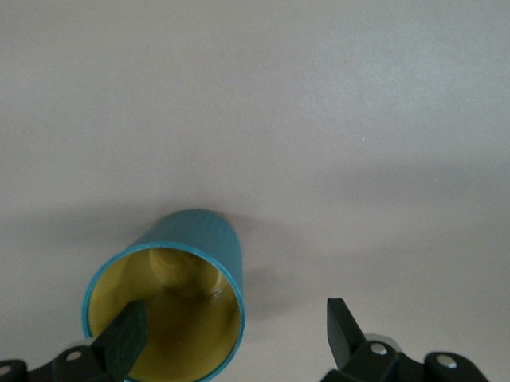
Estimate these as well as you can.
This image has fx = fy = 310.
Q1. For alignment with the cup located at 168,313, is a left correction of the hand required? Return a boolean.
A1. True

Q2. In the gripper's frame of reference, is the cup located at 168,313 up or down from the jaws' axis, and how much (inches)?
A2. 1.2 inches down

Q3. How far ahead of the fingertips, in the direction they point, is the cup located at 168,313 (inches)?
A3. Roughly 1.9 inches

